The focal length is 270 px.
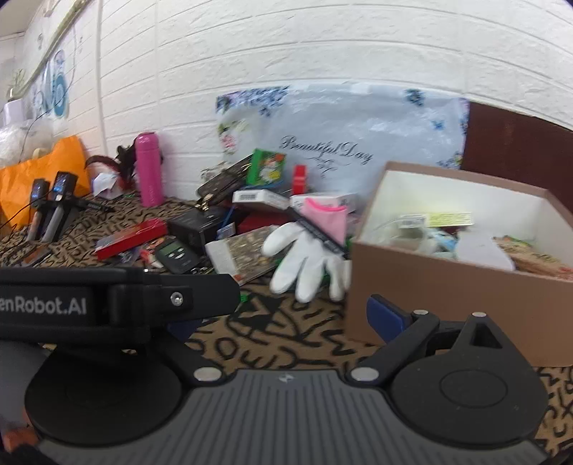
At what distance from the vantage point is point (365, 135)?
0.419 metres

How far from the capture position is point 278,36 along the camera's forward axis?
413 millimetres

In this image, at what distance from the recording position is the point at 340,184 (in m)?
0.480

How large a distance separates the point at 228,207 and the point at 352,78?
1.058 ft

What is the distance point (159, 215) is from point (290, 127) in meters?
0.358

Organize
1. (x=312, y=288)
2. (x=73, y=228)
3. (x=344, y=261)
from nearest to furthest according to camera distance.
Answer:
(x=312, y=288) → (x=344, y=261) → (x=73, y=228)

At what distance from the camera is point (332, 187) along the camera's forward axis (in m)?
0.490

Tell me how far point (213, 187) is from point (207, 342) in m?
0.285

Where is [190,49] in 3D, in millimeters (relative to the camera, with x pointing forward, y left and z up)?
(487, 229, 433)

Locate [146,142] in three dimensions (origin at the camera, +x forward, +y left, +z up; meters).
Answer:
(0.574, 0.353, 0.228)

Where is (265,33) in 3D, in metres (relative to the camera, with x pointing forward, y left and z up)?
(0.418, 0.043, 0.397)

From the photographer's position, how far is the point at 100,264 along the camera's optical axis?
390 millimetres

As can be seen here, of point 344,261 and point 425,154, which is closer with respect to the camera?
point 344,261

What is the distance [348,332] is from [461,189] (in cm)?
29.8

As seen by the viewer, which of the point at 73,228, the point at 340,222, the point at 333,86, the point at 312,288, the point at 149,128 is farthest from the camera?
the point at 149,128

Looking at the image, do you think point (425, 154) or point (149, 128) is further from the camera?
point (149, 128)

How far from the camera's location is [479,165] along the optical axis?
34.8 cm

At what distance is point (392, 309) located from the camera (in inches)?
4.20

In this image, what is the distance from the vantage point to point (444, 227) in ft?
1.155

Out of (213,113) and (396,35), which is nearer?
(396,35)

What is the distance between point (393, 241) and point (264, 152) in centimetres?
24.4

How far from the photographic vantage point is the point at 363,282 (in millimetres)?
213

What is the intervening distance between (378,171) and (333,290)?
0.818 feet
